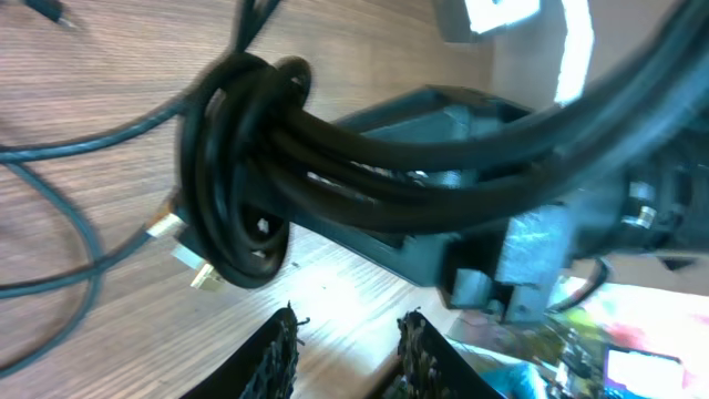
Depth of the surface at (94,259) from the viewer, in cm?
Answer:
22.6 cm from the camera.
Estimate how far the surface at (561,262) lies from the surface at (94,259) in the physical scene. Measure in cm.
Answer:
~25.8 cm
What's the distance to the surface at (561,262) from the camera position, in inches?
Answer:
The depth is 4.6 in.
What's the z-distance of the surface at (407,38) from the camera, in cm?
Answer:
I'd estimate 49.8 cm.
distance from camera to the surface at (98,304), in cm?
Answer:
Looks like 23.0 cm.
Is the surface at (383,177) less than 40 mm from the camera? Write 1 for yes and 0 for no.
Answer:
0
